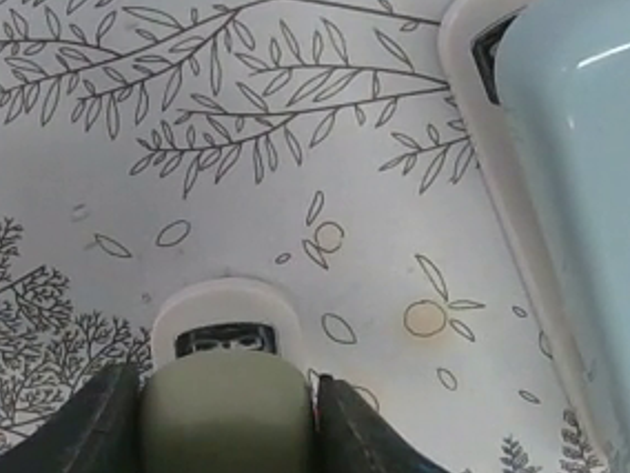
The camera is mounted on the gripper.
Which sits in front relative to the camera, the point at column 604, row 336 or the point at column 169, row 334?

The point at column 604, row 336.

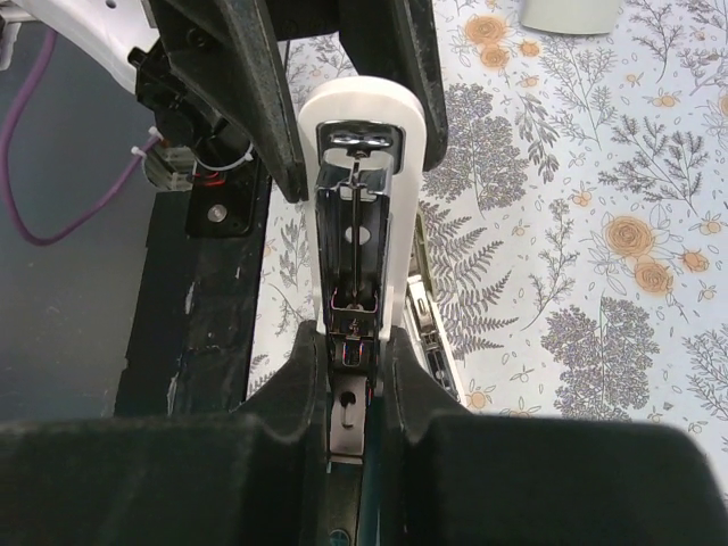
Which sits in front relative to the camera, the point at column 445, row 241 or the point at column 562, row 463?

The point at column 562, row 463.

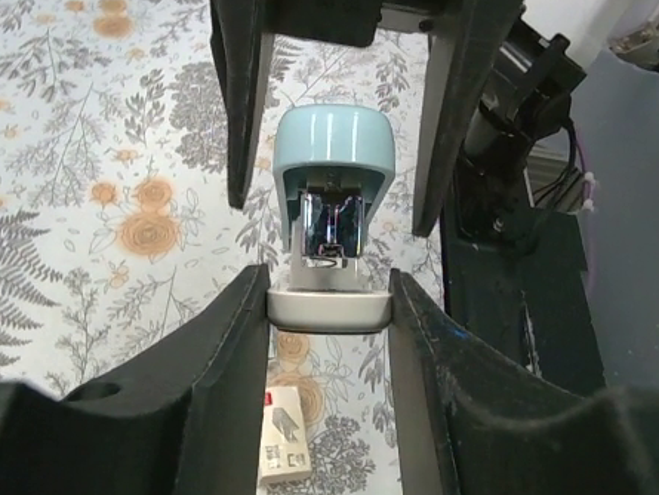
Which sits in front relative to the camera, the point at column 15, row 30 or the point at column 267, row 409?

The point at column 267, row 409.

